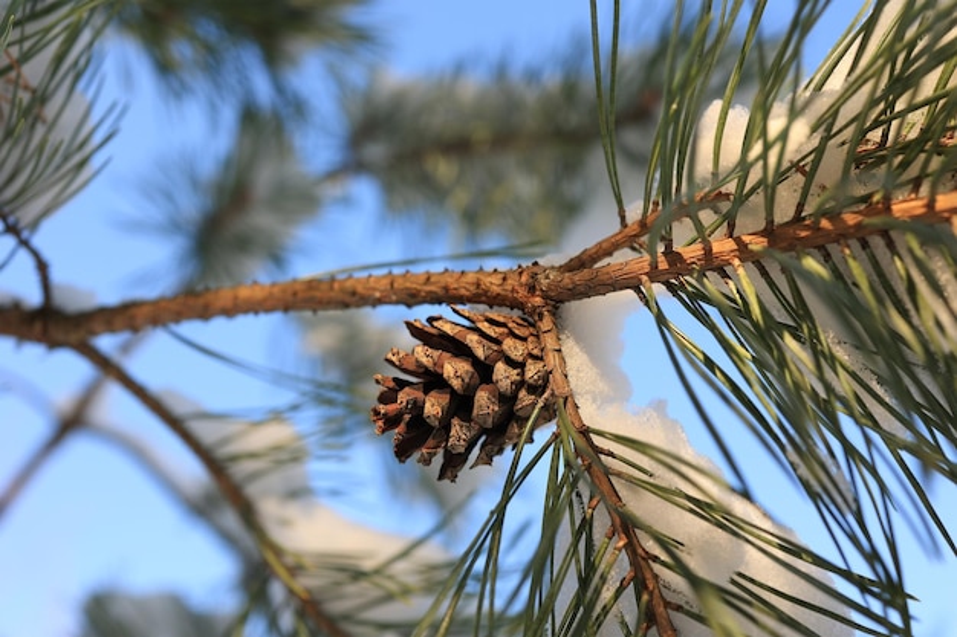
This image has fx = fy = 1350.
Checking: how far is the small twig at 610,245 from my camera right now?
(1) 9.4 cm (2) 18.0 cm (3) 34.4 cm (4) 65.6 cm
3
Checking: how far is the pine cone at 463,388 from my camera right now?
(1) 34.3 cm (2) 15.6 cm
1
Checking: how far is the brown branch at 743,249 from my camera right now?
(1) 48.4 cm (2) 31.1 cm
2
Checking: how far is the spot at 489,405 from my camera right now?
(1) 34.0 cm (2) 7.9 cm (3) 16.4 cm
1
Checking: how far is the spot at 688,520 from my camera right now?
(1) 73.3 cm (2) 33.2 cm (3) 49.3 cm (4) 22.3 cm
2
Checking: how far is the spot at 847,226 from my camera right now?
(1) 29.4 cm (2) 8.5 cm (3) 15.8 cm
1
